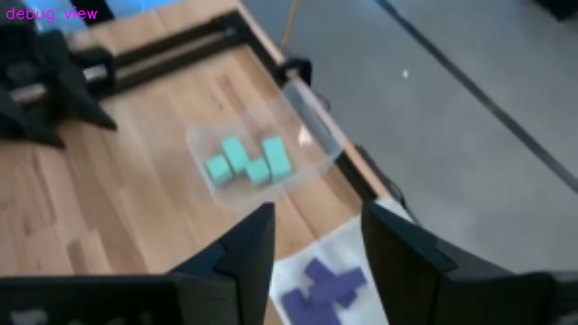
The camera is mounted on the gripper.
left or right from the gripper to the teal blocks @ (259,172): Left.
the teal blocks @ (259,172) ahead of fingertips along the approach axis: 30.6 cm.
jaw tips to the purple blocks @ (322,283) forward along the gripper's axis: 20.9 cm.
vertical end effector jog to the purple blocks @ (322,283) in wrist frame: 22.9 cm down.
